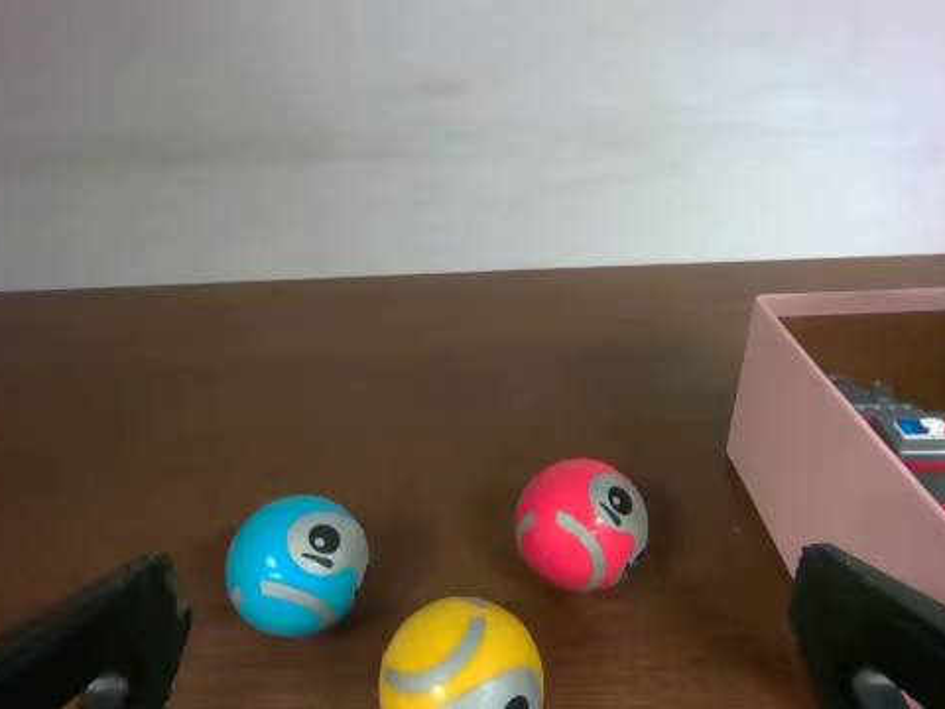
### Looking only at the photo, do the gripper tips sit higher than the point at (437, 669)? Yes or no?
yes

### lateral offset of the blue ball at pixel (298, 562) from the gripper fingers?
3.0 inches left

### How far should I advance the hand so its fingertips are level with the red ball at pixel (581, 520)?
5.5 inches

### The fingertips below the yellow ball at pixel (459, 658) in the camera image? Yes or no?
no

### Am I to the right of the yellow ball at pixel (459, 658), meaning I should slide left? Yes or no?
yes

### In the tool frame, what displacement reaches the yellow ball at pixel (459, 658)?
0.4 inches left, 4.3 inches down, 2.9 inches forward

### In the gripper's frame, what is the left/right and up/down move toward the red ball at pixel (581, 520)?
1.5 inches right, 4.3 inches down

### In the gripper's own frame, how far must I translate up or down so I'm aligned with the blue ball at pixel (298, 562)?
4.4 inches down

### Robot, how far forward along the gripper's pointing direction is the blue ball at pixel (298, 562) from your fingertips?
4.7 inches

